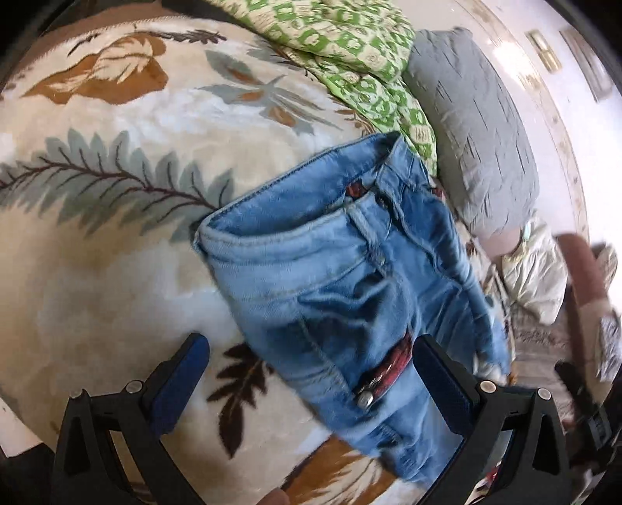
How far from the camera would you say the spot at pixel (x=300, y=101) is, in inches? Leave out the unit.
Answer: 9.4
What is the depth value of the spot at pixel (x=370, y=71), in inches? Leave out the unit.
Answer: 11.9
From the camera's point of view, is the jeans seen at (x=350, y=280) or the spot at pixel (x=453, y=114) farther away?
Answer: spot at pixel (x=453, y=114)
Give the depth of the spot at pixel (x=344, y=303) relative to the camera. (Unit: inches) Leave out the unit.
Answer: 5.5
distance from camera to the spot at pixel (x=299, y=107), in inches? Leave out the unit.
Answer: 9.1
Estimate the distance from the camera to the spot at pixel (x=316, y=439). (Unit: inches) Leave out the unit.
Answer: 4.9
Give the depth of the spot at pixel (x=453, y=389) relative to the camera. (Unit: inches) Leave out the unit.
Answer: 2.7
